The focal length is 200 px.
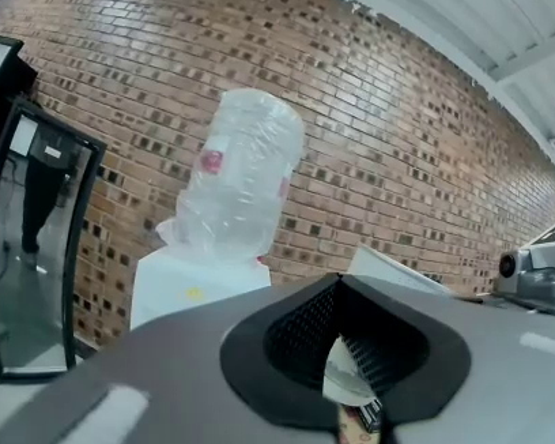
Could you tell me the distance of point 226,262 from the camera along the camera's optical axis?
1.664ft

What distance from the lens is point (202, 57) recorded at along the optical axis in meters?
0.762

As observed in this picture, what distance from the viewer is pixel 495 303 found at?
9.4 centimetres

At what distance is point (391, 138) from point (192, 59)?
3.382ft

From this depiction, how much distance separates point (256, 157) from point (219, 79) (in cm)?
59.8

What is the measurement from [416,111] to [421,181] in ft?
1.372

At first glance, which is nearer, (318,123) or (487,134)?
(318,123)

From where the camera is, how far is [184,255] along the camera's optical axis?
0.487 m

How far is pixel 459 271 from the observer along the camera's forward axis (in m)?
0.936

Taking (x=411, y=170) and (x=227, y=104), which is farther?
(x=411, y=170)

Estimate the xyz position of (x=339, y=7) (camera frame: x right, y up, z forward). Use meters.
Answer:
(0.280, 1.249, 0.765)

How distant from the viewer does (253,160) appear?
46.1 centimetres

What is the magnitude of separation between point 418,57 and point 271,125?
123.4 centimetres

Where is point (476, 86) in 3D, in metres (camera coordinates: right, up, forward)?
(1.496, 1.013, 0.863)

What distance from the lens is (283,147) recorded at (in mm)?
484

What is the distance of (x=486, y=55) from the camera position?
0.816 metres

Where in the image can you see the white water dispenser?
(185, 275)
